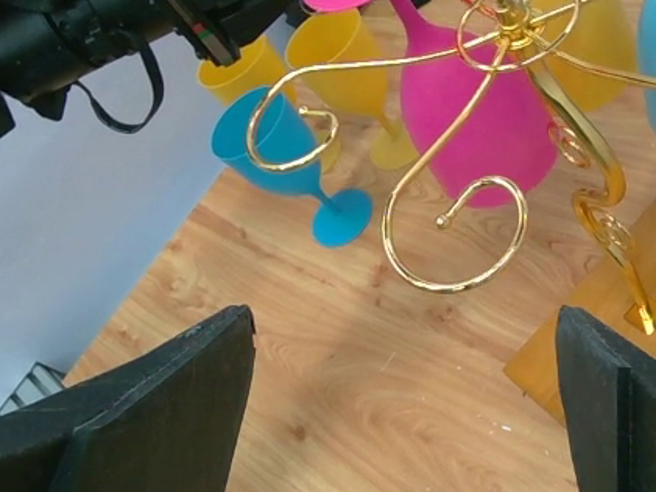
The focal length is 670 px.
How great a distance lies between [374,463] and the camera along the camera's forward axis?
567mm

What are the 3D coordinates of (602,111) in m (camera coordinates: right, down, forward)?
(0.268, -0.132, 0.621)

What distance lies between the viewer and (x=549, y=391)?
1.620 feet

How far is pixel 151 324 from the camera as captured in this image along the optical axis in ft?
2.659

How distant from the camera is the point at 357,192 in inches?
29.18

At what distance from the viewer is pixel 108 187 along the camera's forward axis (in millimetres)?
869

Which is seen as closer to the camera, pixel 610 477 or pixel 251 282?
pixel 610 477

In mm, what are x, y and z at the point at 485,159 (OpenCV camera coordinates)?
(91, -50, 377)

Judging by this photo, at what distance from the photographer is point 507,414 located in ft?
1.717

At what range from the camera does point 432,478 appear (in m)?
0.531

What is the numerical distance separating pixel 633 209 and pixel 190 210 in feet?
1.976

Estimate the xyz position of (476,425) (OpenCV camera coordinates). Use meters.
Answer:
(0.121, 0.146, 0.533)

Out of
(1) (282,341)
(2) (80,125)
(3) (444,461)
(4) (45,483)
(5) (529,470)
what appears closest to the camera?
(4) (45,483)

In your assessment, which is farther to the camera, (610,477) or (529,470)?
(529,470)

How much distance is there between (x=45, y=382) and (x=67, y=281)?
12.3 centimetres

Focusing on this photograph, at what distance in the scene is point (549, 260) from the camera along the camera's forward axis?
57.1 cm

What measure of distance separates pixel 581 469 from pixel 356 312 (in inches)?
21.39

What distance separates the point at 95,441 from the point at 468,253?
0.562 metres

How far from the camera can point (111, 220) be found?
885 millimetres

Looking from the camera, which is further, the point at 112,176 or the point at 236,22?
the point at 112,176

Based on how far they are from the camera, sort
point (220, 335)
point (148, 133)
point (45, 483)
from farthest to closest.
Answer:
point (148, 133), point (220, 335), point (45, 483)

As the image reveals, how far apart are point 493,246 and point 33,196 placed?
0.528 meters

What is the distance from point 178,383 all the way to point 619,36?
0.368 meters
